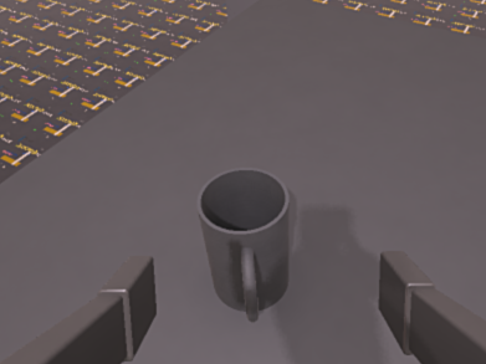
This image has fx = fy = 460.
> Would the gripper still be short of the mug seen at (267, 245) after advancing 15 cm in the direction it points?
Yes
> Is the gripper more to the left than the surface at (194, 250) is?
No
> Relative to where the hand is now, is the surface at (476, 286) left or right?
Right
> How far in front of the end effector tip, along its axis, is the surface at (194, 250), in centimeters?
31.1 cm
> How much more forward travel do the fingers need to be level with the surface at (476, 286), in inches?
10.3 in
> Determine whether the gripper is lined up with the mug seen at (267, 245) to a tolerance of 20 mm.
No
